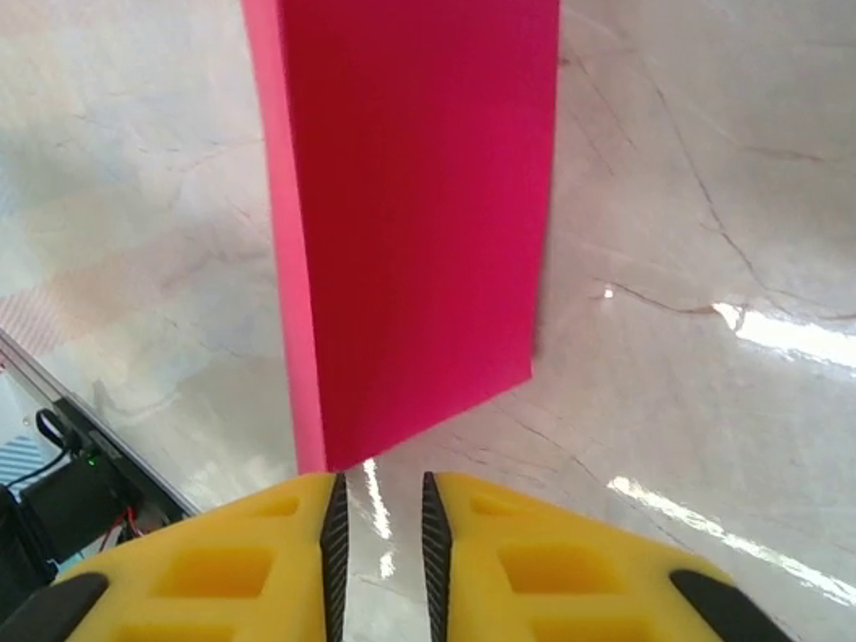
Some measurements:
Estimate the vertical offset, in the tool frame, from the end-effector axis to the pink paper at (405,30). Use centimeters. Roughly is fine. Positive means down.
-6
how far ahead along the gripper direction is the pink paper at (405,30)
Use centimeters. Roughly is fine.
4
